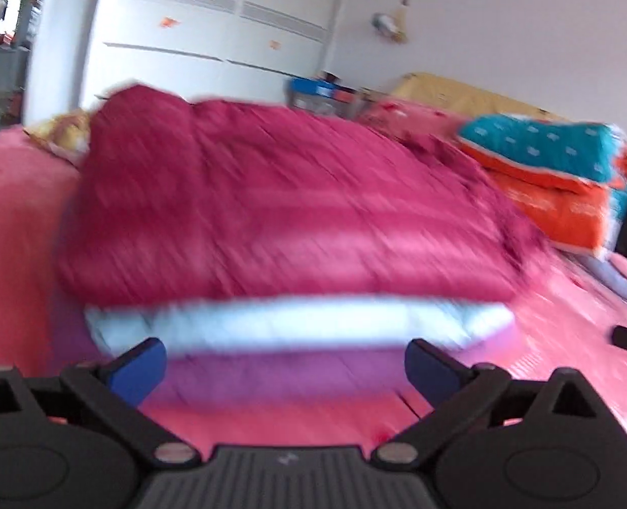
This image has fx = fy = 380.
### Give me the depth of the purple garment at <269, 370>. Answer in centimeters.
24.9

### Camera-to-spot at <601, 359> range? Answer in centimeters.
52.2

### The spot at <18, 358> is less than 50 centimetres from camera, true?
yep

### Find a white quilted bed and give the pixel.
not visible

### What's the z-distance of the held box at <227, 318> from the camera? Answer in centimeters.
not found

### Tell me how far into the scene the white wardrobe at <213, 0> sits, measured from the camera. Answer in centimeters.
174.2

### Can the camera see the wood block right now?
nope

### Find the crimson puffer jacket and give the pixel.
<289, 208>

